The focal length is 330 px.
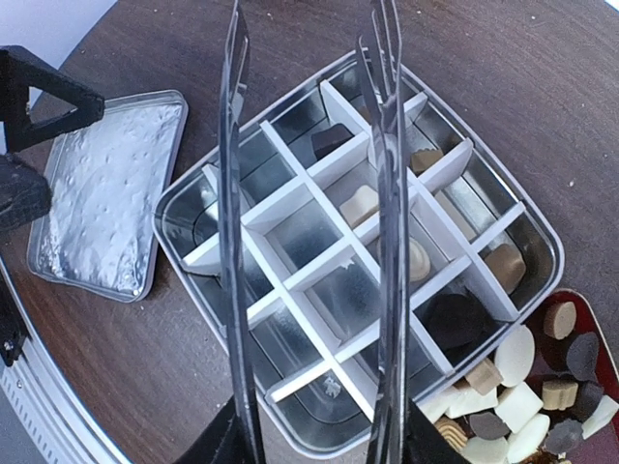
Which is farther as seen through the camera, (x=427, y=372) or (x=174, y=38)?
(x=174, y=38)

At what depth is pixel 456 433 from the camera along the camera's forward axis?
0.165 meters

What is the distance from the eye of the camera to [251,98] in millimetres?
254

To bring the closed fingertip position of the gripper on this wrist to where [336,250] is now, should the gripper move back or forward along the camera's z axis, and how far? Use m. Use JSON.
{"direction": "forward", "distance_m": 0.077}

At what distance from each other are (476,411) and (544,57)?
29.7 centimetres

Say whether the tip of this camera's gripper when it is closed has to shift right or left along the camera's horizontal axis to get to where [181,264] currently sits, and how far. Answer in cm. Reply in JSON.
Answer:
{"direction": "left", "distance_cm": 8.0}

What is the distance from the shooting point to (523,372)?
0.541 ft

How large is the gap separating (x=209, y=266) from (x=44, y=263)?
22.6 centimetres

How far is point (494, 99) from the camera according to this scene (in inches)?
8.67

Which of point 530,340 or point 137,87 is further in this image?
point 137,87

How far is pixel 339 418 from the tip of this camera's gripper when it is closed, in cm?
12.4

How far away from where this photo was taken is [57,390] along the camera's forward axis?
23.7cm

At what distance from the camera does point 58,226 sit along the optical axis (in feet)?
0.874

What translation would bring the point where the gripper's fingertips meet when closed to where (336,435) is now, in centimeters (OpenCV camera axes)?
(1.1, 6.5, 7.3)

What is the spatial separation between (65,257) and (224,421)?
290 millimetres

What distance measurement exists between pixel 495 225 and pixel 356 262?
9.1 centimetres

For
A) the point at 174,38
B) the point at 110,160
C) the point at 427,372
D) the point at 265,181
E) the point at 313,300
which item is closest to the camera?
the point at 427,372

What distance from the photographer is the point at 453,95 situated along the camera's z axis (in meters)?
0.227

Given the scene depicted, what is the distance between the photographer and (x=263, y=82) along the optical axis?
0.256m

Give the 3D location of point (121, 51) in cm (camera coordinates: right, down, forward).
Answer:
(-23.0, -21.2, 30.4)

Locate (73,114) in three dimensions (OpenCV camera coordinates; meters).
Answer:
(-0.139, -0.067, 0.146)

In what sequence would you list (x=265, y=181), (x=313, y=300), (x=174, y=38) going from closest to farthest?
1. (x=313, y=300)
2. (x=265, y=181)
3. (x=174, y=38)

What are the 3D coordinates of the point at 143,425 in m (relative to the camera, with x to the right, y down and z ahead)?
(-0.144, 0.166, 0.217)

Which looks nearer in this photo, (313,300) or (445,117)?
(445,117)

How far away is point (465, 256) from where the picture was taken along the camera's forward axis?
156 millimetres

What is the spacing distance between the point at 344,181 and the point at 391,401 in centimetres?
17.6

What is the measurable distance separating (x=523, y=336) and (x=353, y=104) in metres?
0.201
